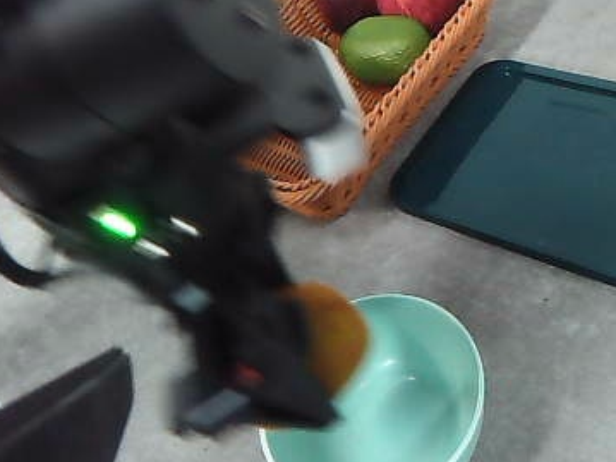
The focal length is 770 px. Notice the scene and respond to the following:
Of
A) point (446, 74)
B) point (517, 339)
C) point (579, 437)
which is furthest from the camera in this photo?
point (446, 74)

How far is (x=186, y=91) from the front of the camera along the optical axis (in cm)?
23.6

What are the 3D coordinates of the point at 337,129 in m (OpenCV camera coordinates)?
(0.010, -0.037, 0.279)

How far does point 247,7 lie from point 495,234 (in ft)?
0.979

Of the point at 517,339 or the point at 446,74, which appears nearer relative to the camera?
the point at 517,339

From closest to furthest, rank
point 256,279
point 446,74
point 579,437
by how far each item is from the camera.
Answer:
point 256,279, point 579,437, point 446,74

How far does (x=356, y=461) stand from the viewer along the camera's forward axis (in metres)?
0.433

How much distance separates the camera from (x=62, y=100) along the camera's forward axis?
0.771 ft

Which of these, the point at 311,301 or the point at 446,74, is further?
the point at 446,74

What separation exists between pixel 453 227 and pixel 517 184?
0.054 metres

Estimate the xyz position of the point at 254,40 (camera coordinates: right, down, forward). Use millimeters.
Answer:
(-17, -61, 248)

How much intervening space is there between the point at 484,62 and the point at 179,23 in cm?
44.1

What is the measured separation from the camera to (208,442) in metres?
0.490

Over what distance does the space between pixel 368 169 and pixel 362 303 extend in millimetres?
152

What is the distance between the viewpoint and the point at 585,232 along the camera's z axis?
1.564 feet

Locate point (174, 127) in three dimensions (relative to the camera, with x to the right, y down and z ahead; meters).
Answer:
(-0.042, -0.033, 0.255)

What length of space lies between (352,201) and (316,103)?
0.984ft

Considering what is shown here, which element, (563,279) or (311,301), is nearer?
(311,301)

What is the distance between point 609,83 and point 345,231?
0.224 metres

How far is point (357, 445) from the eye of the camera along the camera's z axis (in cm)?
43.9

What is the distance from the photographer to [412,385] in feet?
1.472

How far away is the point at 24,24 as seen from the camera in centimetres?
22.8

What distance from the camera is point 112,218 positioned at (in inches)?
10.96
